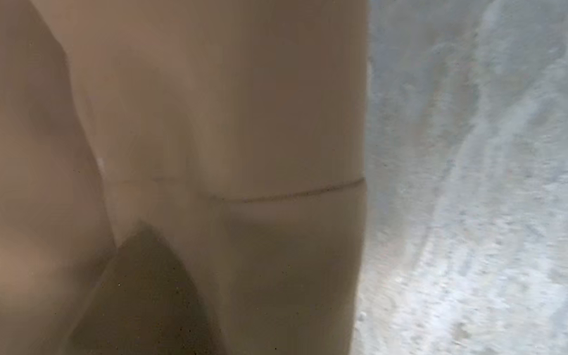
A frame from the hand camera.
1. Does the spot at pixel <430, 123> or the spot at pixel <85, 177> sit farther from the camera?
the spot at pixel <430, 123>
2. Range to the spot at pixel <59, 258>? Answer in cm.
13.0 cm
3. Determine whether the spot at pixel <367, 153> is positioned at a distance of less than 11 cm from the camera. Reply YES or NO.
NO
